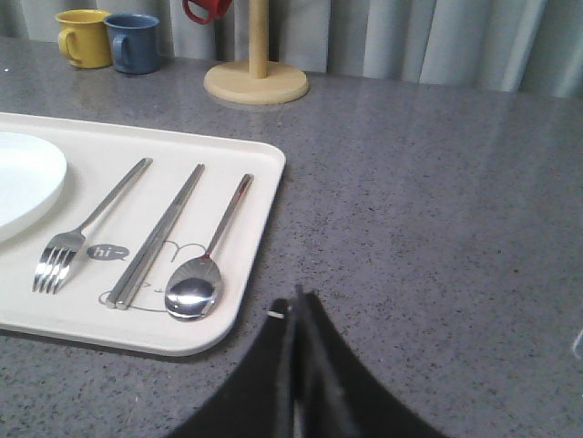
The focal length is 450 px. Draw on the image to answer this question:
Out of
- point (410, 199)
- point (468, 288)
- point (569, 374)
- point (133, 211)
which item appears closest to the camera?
point (569, 374)

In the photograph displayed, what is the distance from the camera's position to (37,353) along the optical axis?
0.270 meters

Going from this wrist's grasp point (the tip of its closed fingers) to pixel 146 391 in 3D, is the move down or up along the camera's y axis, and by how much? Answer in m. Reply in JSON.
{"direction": "down", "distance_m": 0.071}

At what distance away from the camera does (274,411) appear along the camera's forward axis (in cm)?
6.7

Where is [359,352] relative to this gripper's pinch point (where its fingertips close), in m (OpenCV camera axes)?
(0.041, 0.058, 0.165)

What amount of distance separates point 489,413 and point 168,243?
248 mm

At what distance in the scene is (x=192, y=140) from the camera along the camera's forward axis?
482 millimetres

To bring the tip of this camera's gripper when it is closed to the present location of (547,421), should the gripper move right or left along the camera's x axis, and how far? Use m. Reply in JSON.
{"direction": "right", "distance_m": 0.142}

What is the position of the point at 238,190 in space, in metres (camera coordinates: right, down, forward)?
(-0.047, -0.017, 0.416)

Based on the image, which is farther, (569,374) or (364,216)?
(364,216)

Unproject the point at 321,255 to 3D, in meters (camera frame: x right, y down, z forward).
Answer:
(0.026, 0.037, 0.356)

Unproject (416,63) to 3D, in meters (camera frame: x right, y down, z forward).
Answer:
(0.195, -0.221, 0.689)

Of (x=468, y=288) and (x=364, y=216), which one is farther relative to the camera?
(x=364, y=216)

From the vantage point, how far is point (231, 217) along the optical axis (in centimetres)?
38.8

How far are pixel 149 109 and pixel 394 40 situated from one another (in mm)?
372

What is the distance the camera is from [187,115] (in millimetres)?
556

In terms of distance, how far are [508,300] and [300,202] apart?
18.7cm

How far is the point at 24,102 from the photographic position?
1.827 ft

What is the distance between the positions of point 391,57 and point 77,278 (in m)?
0.554

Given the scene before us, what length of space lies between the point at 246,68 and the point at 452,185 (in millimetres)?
366

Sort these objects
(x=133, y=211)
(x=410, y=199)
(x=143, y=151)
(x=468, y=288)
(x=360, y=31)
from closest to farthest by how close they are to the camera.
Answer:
(x=468, y=288), (x=133, y=211), (x=410, y=199), (x=143, y=151), (x=360, y=31)

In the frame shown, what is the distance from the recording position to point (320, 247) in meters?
0.363

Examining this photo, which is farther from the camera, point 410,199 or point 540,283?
point 410,199

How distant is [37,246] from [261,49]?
1.319 ft

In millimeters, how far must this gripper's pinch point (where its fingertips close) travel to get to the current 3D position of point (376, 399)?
48

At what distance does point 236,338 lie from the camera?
287 mm

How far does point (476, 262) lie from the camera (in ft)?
1.173
